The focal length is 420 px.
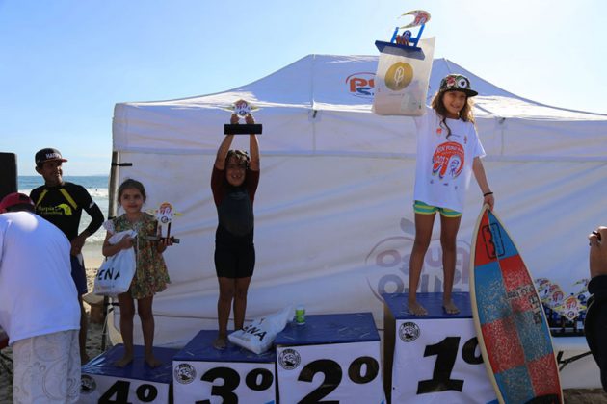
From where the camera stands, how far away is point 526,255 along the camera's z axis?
3.58 m

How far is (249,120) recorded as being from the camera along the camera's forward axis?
2.74 m

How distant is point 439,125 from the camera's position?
2.73 m

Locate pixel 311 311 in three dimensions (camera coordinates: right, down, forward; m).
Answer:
(0.07, 0.91, 3.48)

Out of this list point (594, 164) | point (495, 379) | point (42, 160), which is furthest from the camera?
point (594, 164)

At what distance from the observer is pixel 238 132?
2.65 m

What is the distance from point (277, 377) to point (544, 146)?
2847mm

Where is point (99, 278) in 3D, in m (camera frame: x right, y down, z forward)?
(-1.26, 0.47, 2.59)

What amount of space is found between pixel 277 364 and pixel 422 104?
6.11ft

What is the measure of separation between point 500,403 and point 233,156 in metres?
2.25

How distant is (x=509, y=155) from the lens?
3.52 metres

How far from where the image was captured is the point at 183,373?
8.17ft

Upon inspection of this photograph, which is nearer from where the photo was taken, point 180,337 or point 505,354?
point 505,354

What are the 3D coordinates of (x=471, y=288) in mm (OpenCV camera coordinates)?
(1054, 541, 2627)

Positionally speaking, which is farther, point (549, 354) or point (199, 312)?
point (199, 312)

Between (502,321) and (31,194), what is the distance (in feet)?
11.0

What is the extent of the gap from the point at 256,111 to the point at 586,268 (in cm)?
313

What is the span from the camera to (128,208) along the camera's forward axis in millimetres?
2736

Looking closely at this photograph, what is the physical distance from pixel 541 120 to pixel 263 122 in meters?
2.30

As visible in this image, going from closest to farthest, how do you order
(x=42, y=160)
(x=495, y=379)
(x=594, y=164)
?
(x=495, y=379), (x=42, y=160), (x=594, y=164)

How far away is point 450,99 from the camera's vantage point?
8.86 feet

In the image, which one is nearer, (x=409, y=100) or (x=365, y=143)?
(x=409, y=100)

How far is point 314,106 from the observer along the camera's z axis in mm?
3521
